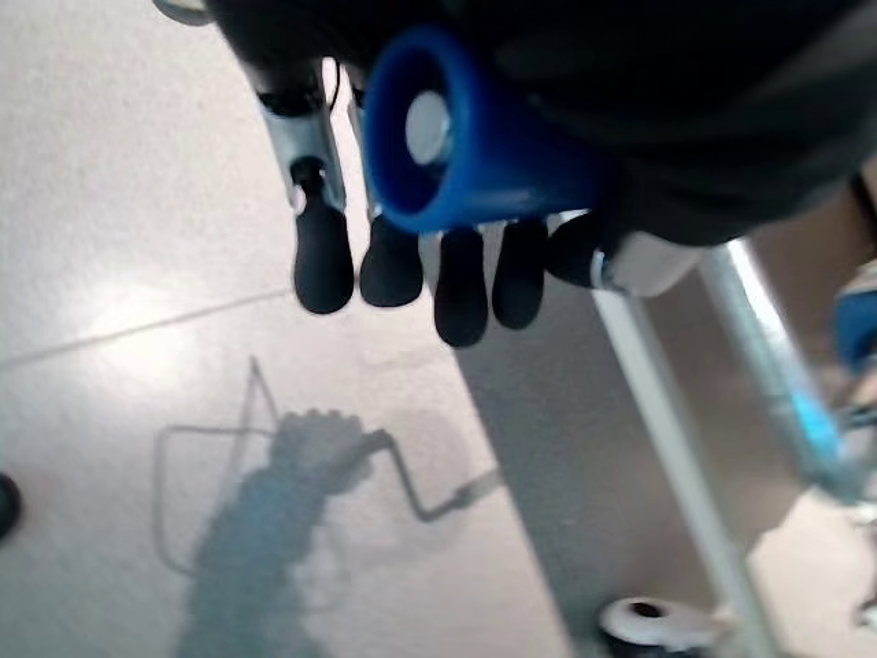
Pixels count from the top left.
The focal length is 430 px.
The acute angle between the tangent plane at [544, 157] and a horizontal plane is 40 deg.
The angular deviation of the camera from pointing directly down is 30 deg.
